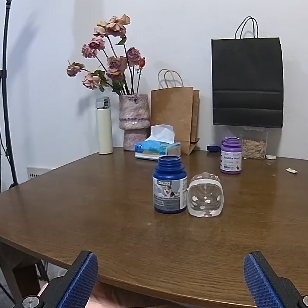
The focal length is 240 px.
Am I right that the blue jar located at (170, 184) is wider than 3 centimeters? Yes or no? yes
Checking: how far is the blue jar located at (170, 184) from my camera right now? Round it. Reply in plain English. The blue jar located at (170, 184) sits 42 centimeters from the camera.
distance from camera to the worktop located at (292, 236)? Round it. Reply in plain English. From where the picture was taken, the worktop located at (292, 236) is about 35 centimeters away.
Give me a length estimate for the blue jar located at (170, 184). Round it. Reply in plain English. End to end, the blue jar located at (170, 184) spans about 11 centimeters.
